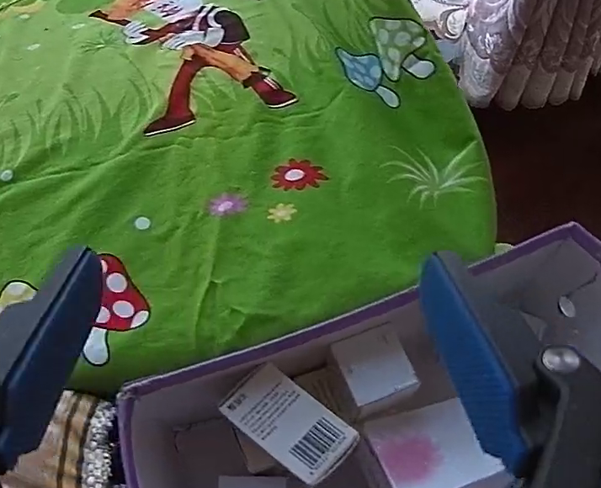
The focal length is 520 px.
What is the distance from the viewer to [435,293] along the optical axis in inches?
4.54

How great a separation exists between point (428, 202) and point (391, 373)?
0.112m

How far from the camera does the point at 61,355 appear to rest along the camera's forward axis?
9.4cm

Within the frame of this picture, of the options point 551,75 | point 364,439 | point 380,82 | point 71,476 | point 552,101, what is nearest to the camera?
point 71,476

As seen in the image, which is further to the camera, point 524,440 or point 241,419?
point 241,419

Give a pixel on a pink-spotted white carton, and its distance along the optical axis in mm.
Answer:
[424,458], 281 mm

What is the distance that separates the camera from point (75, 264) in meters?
0.106

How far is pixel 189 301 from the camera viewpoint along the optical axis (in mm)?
296

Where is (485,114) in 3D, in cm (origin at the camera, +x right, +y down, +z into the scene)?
(46.1, -30.2, 119.7)

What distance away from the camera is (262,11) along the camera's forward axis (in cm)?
45.5

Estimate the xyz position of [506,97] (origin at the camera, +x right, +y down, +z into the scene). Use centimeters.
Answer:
(47.0, -30.9, 107.3)

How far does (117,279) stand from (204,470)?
145 millimetres

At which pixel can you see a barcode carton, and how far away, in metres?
[289,424], 0.271 metres

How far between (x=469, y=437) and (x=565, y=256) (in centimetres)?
13.8

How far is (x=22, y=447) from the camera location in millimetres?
74

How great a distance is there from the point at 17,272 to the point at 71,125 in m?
0.133

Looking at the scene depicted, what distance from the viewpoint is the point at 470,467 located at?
0.274 m

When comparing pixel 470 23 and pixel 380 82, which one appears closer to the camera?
pixel 380 82

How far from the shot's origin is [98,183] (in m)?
0.338

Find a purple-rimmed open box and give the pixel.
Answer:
[550, 305]
